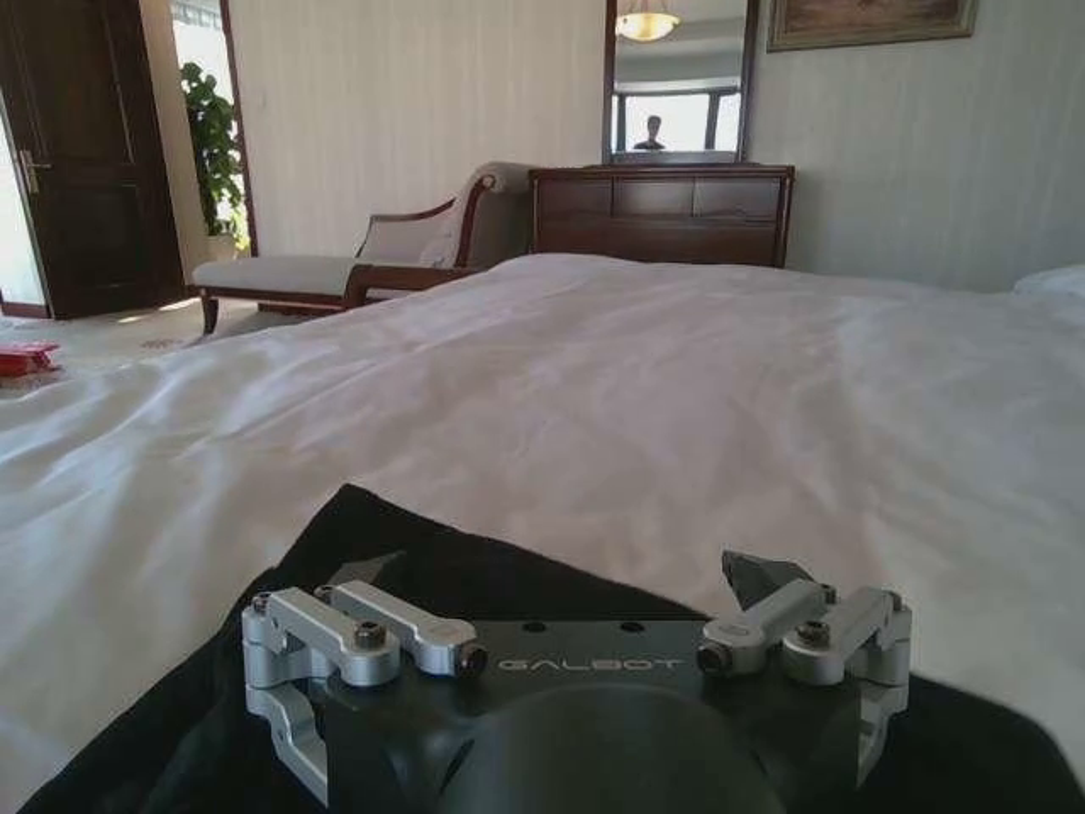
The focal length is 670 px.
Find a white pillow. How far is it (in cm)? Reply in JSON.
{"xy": [1053, 278], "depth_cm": 125.3}
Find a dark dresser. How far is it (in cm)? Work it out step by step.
Location: (702, 212)
Edges: (535, 207), (789, 216)
Size in pixels = sqrt((789 - 535)^2 + (216 - 207)^2) = 254 px
Physical size ≈ 111.4 cm
Depth = focal length * physical size / size in pixels = 670 * 111.4 / 254 = 293.9 cm
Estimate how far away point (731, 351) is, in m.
0.664
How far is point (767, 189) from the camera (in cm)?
271.1
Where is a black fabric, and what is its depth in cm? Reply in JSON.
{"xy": [187, 750], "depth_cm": 19.1}
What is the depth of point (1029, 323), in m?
0.779
